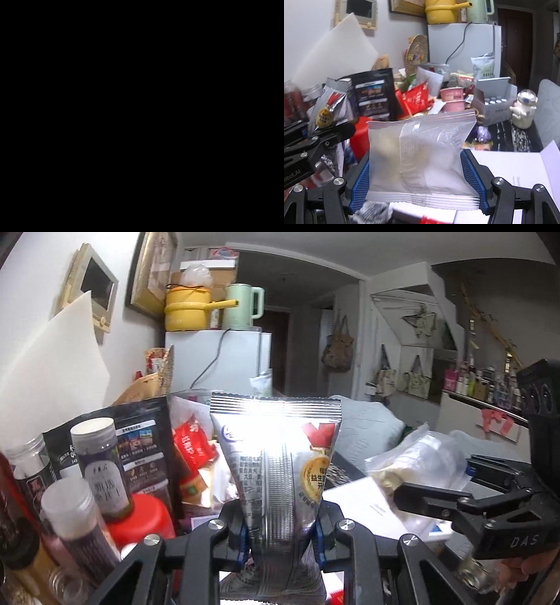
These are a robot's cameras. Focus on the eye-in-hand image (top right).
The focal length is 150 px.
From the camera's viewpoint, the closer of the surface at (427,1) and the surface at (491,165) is the surface at (491,165).
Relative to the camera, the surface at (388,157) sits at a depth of 10 cm.
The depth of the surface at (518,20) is 253 cm.
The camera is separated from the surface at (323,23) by 37 cm.
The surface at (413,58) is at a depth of 69 cm.
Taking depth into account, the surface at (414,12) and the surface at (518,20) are 327 cm apart.
